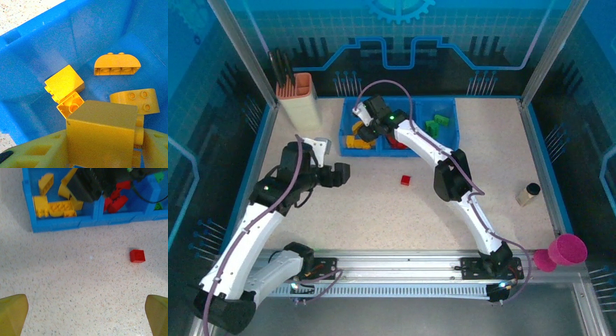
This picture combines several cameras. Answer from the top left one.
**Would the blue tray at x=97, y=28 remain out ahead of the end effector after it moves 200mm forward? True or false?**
False.

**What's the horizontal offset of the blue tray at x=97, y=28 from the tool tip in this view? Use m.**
0.011m to the left, roughly.

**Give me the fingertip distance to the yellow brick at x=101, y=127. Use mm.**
23mm.

